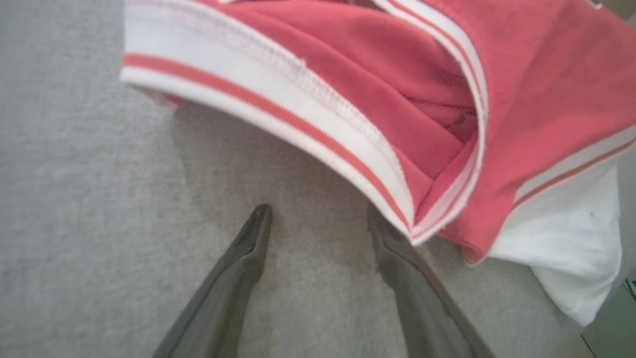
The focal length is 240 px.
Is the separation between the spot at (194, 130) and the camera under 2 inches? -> Nope.
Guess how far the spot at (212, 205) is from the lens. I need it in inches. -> 3.6 inches.
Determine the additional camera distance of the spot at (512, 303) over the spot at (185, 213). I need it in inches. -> 1.9 inches.
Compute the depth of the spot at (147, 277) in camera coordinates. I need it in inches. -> 3.0 inches.
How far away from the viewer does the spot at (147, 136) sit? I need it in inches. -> 3.7 inches.
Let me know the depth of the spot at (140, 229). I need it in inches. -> 3.2 inches.
